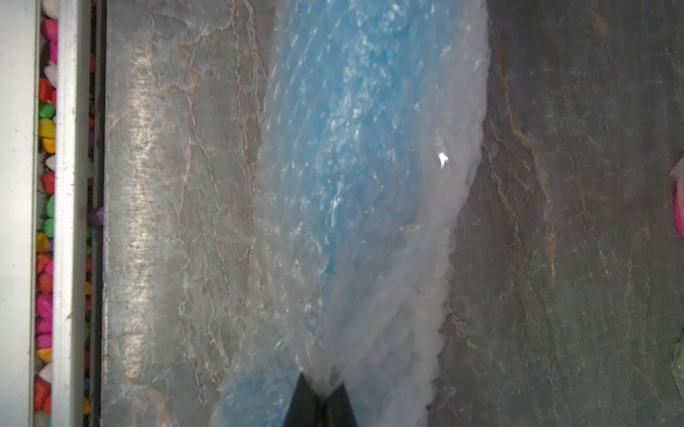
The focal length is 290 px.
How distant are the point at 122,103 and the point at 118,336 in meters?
0.116

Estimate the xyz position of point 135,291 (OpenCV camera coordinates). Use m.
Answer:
(-0.112, 0.040, 0.146)

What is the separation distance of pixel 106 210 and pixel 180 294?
0.056m

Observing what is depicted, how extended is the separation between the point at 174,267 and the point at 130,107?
0.084 meters

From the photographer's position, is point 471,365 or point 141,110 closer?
point 141,110

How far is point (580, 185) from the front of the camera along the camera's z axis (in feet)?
0.802

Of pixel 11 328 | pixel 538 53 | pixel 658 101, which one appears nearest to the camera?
pixel 11 328

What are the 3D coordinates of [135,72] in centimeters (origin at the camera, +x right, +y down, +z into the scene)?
(-11.1, -7.0, 14.8)

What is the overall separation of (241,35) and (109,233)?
0.126 meters

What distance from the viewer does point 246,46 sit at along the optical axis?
0.166 m

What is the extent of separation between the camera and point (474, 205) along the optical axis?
0.214m

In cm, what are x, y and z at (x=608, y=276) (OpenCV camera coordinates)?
(21.2, 4.8, 25.4)

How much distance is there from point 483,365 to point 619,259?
5.76 inches

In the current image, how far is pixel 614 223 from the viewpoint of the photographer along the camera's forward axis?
0.839 feet

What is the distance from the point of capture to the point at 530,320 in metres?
0.229

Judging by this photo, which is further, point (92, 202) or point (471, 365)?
point (471, 365)

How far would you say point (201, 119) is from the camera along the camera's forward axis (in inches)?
6.21

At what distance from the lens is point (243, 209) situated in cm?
16.4

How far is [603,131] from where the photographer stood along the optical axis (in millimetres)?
252

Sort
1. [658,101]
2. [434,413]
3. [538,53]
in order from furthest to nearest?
[658,101] > [538,53] > [434,413]

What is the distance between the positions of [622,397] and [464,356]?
0.160 m

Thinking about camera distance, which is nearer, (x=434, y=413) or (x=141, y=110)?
(x=141, y=110)

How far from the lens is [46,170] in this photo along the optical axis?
0.467 ft
